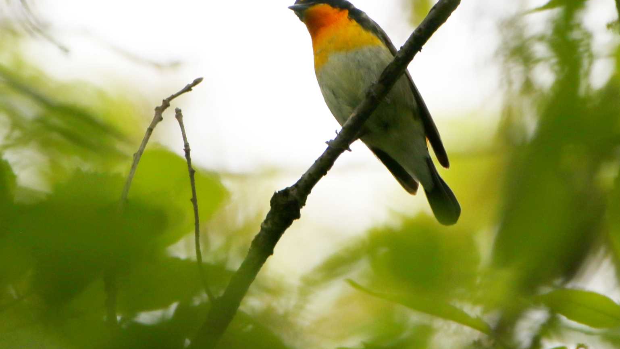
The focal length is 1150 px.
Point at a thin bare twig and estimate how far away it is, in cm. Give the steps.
Pixel: (126, 189)
Opposite edges: (109, 323), (193, 80)
Size in pixels = sqrt((193 - 109)**2 + (323 - 80)**2) = 257 px
True size ~ 11.7 cm
Distance = focal length * true size / size in pixels = 1150 * 11.7 / 257 = 52.4 cm
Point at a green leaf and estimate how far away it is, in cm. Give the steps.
Pixel: (429, 306)
Opposite edges: (345, 280), (490, 328)
Size in pixels = sqrt((490 - 345)**2 + (328 - 280)**2) = 153 px
True size ~ 7.2 cm
Distance = focal length * true size / size in pixels = 1150 * 7.2 / 153 = 54.1 cm
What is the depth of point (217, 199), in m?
0.581
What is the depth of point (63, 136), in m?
0.551
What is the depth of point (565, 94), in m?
0.504
